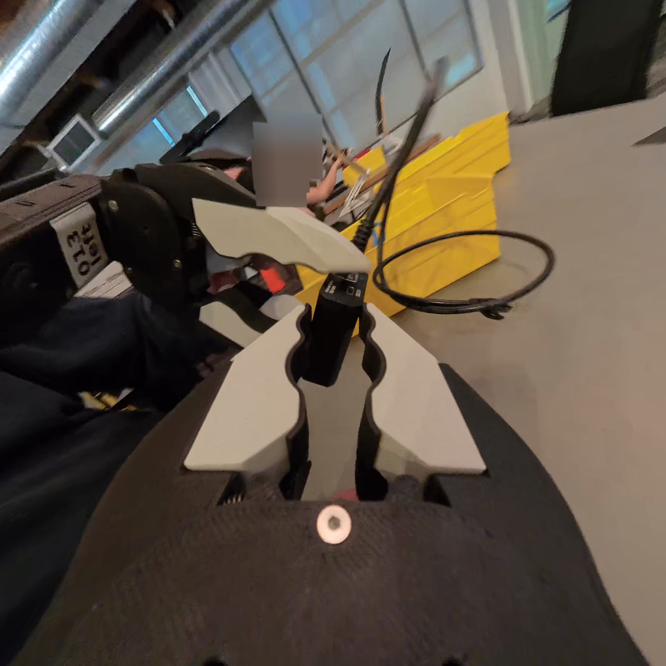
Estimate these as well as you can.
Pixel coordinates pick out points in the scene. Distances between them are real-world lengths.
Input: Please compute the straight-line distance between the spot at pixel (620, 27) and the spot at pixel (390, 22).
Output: Somewhere around 451.8 centimeters.
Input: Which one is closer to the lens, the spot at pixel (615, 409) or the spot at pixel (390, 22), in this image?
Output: The spot at pixel (615, 409).
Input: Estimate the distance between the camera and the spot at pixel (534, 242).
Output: About 31.6 centimeters.
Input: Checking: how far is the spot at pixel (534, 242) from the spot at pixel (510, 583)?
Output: Looks like 36.7 centimeters.
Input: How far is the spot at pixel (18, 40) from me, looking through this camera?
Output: About 223.5 centimeters.
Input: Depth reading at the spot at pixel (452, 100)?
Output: Close to 411.3 centimeters.
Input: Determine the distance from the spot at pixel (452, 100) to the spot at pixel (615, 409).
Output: Approximately 548.2 centimeters.
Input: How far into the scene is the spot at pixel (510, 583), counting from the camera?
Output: The depth is 4.3 centimeters.
